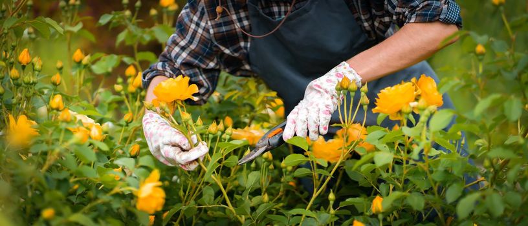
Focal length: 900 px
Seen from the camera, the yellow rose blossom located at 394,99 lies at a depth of 143 cm.
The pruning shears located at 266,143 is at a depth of 159 cm.
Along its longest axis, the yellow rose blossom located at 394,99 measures 8 cm.
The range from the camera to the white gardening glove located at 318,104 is 158 cm.
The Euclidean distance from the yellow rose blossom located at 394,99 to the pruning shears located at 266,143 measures 27 cm.
